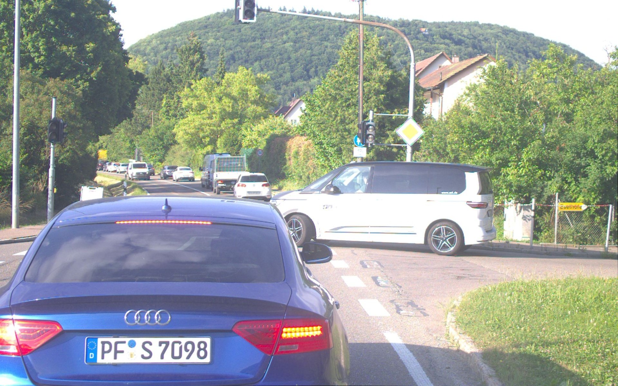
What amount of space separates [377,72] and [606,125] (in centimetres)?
2682

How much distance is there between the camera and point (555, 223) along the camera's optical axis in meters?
27.6

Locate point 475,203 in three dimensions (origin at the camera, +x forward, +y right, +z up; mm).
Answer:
(22222, 3395, -284)

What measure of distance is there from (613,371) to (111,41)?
2580 inches

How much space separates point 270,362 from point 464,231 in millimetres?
18140

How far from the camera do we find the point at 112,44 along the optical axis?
71114 mm

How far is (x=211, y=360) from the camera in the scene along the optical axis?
4.61m

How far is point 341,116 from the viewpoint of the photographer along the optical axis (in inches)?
2128

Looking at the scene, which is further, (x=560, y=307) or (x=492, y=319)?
(x=560, y=307)

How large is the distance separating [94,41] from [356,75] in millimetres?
23029

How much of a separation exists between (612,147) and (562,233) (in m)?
2.55

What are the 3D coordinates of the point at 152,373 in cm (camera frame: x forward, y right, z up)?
(453, -64, -75)

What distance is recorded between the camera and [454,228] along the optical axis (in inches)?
881

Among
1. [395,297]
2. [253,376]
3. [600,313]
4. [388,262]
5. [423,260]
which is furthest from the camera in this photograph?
[423,260]

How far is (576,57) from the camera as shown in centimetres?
2848

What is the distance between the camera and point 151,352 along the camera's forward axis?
15.0ft

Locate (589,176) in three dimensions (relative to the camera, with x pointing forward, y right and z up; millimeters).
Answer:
(27561, 7070, 304)

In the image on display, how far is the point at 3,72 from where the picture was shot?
184 ft

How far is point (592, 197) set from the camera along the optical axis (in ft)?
89.0

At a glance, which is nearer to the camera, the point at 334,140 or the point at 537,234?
the point at 537,234

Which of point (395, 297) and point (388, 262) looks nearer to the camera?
point (395, 297)

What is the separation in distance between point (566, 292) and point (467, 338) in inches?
176

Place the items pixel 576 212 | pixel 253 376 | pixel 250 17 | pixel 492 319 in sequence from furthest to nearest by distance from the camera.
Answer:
pixel 250 17 → pixel 576 212 → pixel 492 319 → pixel 253 376
